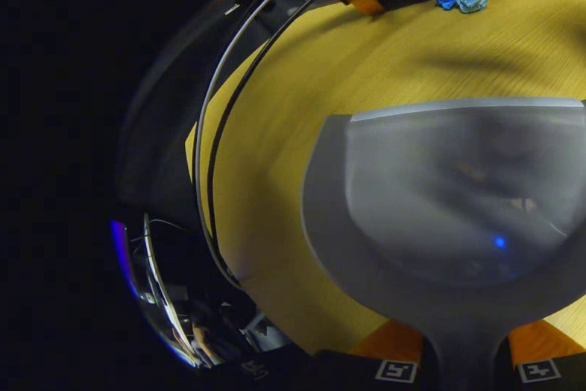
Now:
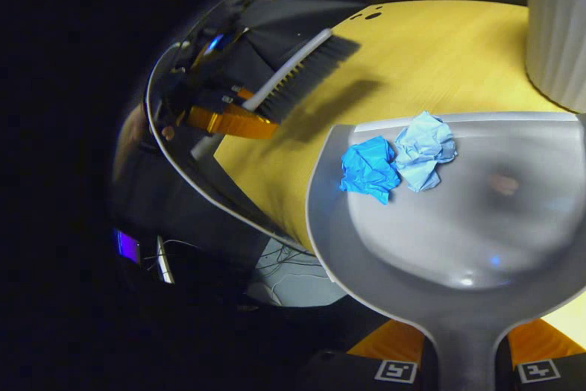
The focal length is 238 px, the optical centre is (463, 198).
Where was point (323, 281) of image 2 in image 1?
hidden
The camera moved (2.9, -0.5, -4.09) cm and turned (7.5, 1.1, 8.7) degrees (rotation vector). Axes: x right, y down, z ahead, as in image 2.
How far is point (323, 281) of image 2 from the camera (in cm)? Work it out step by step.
Match in image 1: hidden, so can't triangulate
Depth ≈ 100.2 cm
